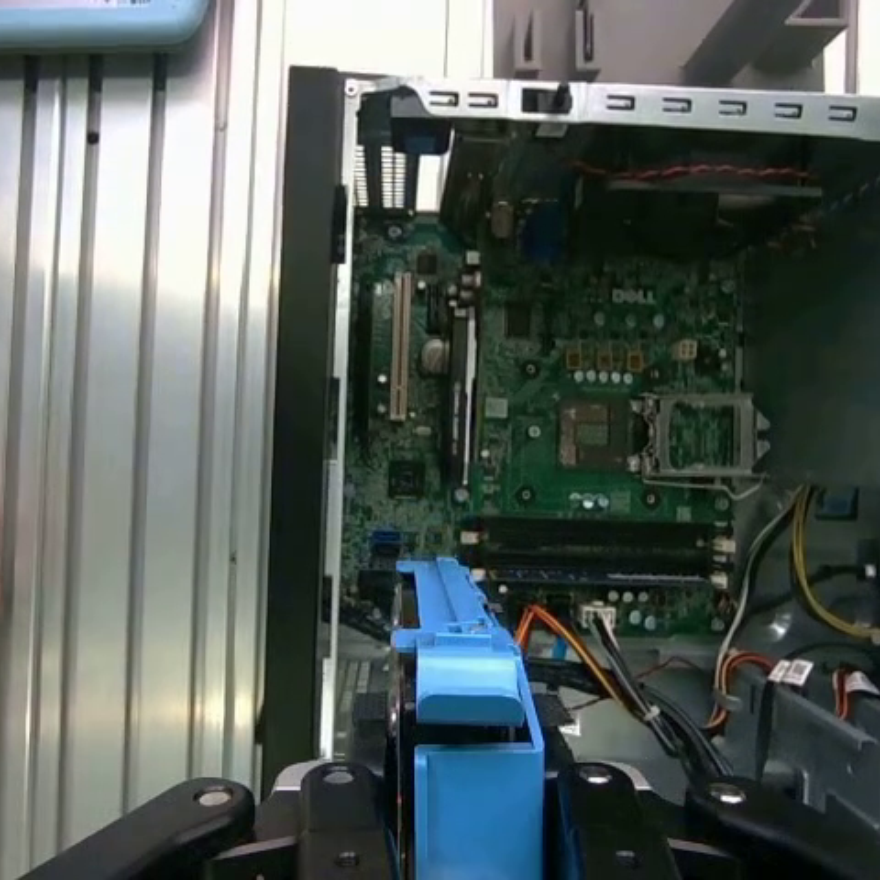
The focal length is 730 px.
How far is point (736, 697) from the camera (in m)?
0.404
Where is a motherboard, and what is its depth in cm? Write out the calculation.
Location: (539, 426)
Edge pixels: (537, 600), (550, 256)
Size in pixels = sqrt((550 - 537)^2 + (600 - 256)^2) = 344 px
Actual size ≈ 20.4 cm
Distance = focal length * actual size / size in pixels = 730 * 20.4 / 344 = 43.3 cm
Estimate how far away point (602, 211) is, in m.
0.321
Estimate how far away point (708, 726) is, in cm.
40.1
